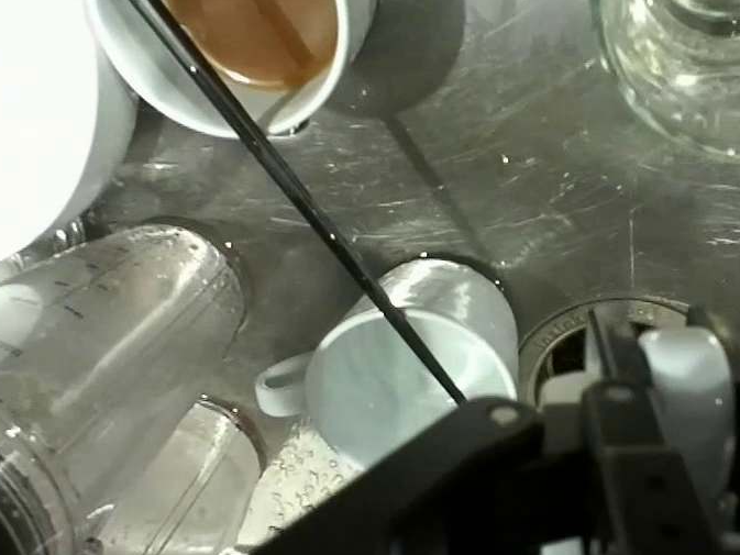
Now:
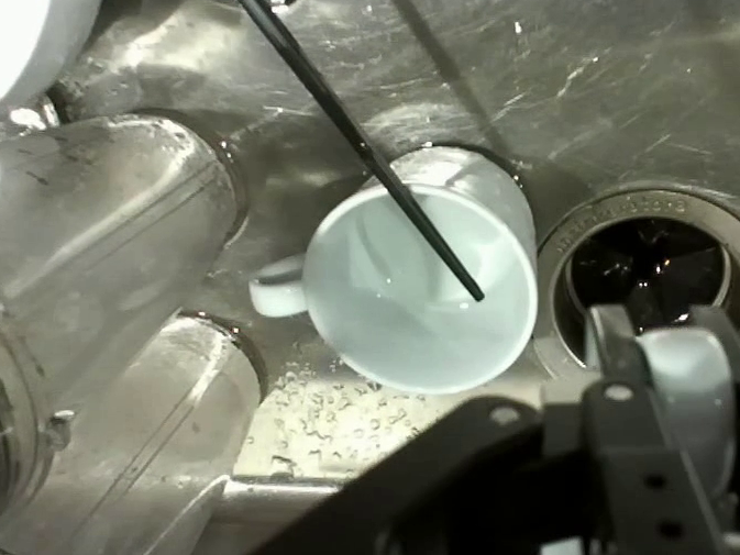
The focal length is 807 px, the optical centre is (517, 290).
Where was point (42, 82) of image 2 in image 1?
[78, 209]
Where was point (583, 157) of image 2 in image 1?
[561, 270]
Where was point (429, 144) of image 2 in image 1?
[422, 254]
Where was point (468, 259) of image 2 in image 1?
[452, 365]
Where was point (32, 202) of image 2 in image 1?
[70, 338]
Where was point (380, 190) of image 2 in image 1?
[374, 312]
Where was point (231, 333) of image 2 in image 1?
[233, 414]
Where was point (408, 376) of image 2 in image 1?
hidden
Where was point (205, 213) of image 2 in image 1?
[216, 319]
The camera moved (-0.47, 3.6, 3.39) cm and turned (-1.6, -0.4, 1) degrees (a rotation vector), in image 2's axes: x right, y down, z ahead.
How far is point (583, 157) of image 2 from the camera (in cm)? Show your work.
Same point in image 1: (561, 270)
Lens distortion: small
With the camera's turn undone = (561, 270) rotated by (1.6, 0.4, -1) degrees = (566, 247)
Shift in y = 247 - 157 = 90 px
Pixels from centre = 247 - 290 = -43 px
Depth = (focal length · move down - pixels from centre · move ahead) / shift = (807 · 3.6 - (-43) · 3.39) / 90 = (2905.2 - (-145.77)) / 90 = 3050.97 / 90 = 33.9 cm
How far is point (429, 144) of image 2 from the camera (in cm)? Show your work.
Same point in image 1: (422, 254)
Lens distortion: small
With the camera's turn undone = (422, 254) rotated by (1.6, 0.4, -1) degrees = (427, 233)
Shift in y = 233 - 144 = 89 px
Pixels from centre = 233 - 290 = -57 px
Depth = (focal length · move down - pixels from centre · move ahead) / shift = (807 · 3.6 - (-57) · 3.39) / 89 = (2905.2 - (-193.23)) / 89 = 3098.43 / 89 = 34.8 cm
